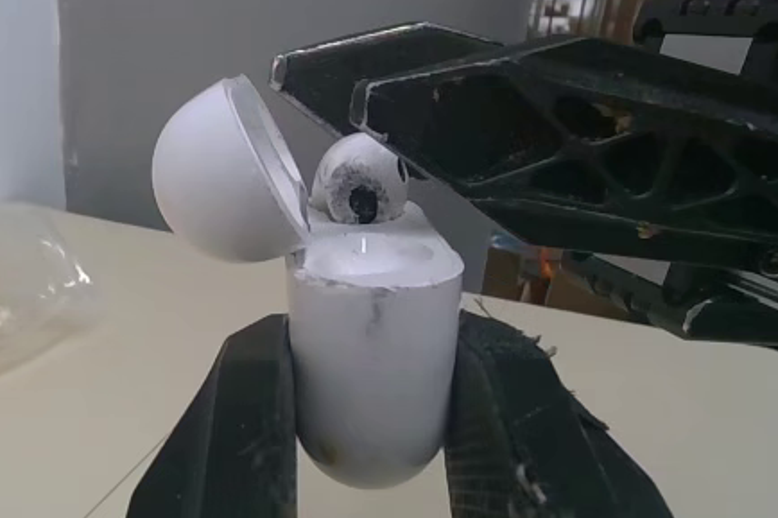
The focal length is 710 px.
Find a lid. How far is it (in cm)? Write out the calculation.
Position in the image: (230, 194)
Edges: (186, 104), (263, 258)
Span in pixels = √((263 - 186)² + (258 - 104)²) = 172 px
Actual span ≈ 2.0 cm
Depth = focal length · actual span / span in pixels = 710 · 2.0 / 172 = 8.3 cm
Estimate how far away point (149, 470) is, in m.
0.067
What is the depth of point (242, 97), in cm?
8.1
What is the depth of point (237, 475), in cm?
6.4
